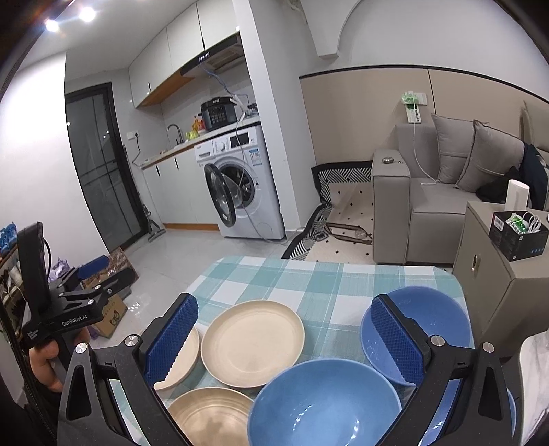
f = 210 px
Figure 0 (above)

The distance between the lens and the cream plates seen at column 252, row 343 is 1.2ft.
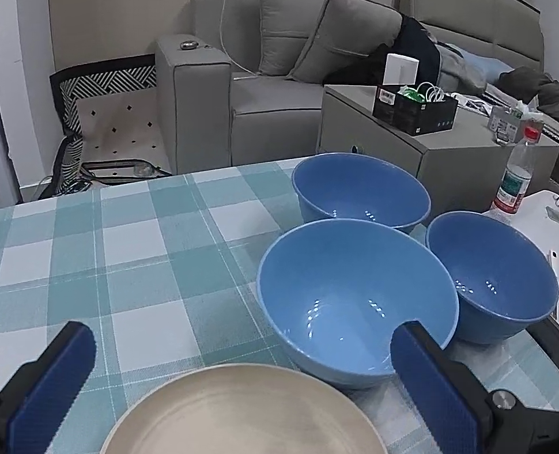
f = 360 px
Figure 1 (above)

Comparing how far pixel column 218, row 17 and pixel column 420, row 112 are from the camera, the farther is pixel column 218, row 17.
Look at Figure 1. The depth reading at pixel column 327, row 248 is 1.1ft.
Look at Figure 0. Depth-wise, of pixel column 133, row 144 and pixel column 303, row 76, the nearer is pixel column 303, row 76.
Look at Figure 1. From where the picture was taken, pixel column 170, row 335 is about 1.0ft away.
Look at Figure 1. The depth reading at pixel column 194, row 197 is 1.7ft.
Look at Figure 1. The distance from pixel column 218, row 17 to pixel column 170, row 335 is 5.0ft.
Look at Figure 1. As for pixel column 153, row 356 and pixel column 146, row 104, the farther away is pixel column 146, row 104.
